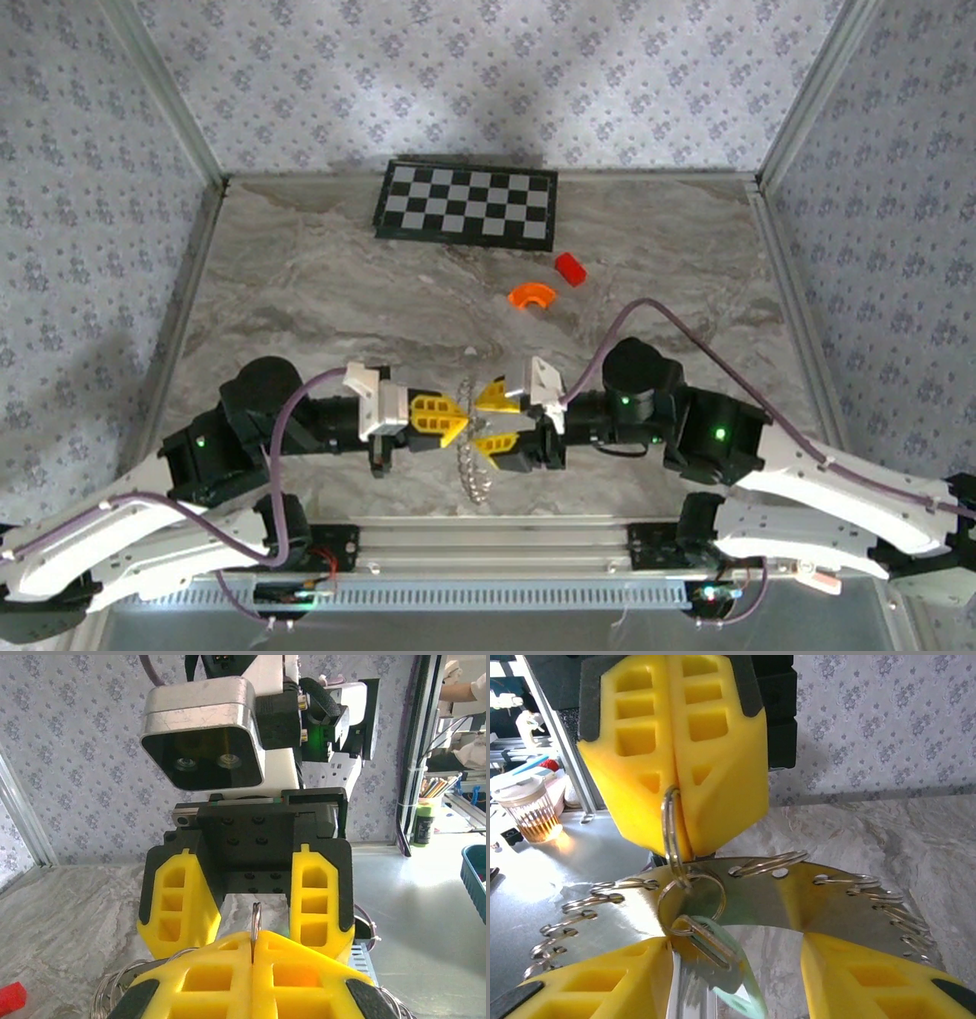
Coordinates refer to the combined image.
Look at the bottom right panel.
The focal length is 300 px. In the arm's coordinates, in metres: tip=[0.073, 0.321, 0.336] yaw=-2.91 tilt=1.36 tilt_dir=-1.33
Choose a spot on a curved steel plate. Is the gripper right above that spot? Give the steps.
Curved steel plate: pixel (794, 898)
Where the gripper would land: (737, 949)
Offset right in the image ≈ 0.016 m
Offset up in the image ≈ 0.001 m
Image right, in the arm's axes = (cos(yaw), sin(yaw)) = (cos(-2.91), sin(-2.91)) = (-0.973, -0.230)
Image up, in the arm's axes = (-sin(yaw), cos(yaw)) = (0.230, -0.973)
Move = offset right × image right + offset up × image up = 0.016 × (-0.973, -0.230) + 0.001 × (0.230, -0.973) = (-0.015, -0.005) m
Target = tip + move = (0.073, 0.321) + (-0.015, -0.005) = (0.058, 0.316) m
Length of the move = √((-0.015)² + (-0.005)²) = 0.016 m
Lined up (within 0.02 m)? 0.016 < 0.02, so yes
